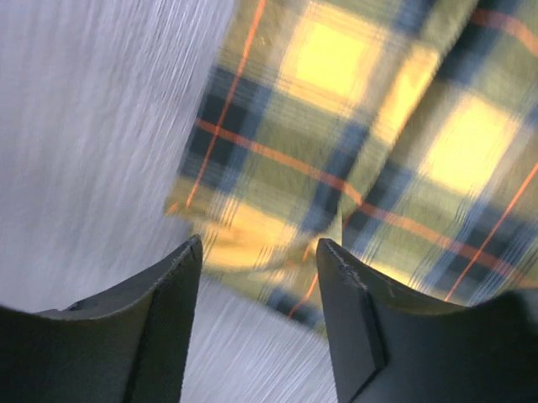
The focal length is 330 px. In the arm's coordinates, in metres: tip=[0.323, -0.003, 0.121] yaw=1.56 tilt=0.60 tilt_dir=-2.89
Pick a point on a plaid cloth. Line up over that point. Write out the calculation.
Plaid cloth: at (371, 125)
Where the gripper would land: (285, 194)
Offset right in the picture ≈ 0.053 m
Offset up in the picture ≈ 0.048 m
Picture right, in the arm's axes = (cos(yaw), sin(yaw)) = (cos(1.56), sin(1.56)) = (0.011, 1.000)
Picture up, in the arm's axes = (-sin(yaw), cos(yaw)) = (-1.000, 0.011)
Move = offset right × picture right + offset up × picture up = 0.053 × (0.011, 1.000) + 0.048 × (-1.000, 0.011) = (-0.047, 0.054) m
Goal = tip + move = (0.323, -0.003) + (-0.047, 0.054) = (0.276, 0.051) m
Distance to move = √((-0.047)² + 0.054²) = 0.072 m
Lined up before the move (within 0.02 m)? 0.072 ≥ 0.02, so no
